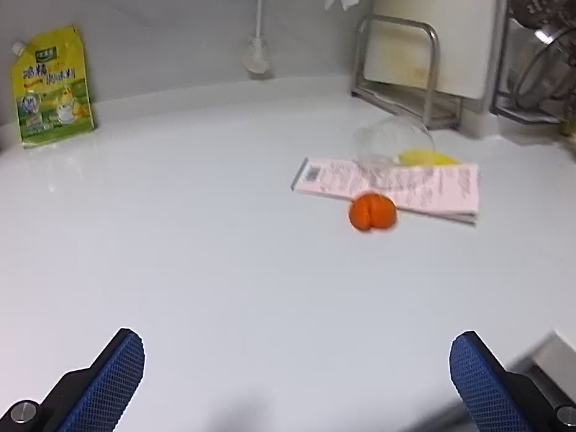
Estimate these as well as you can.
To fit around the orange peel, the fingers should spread 1.7 inches.
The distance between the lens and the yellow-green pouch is 18.7 inches.
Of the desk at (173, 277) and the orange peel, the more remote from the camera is the orange peel.
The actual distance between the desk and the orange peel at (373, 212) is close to 6.7 inches.
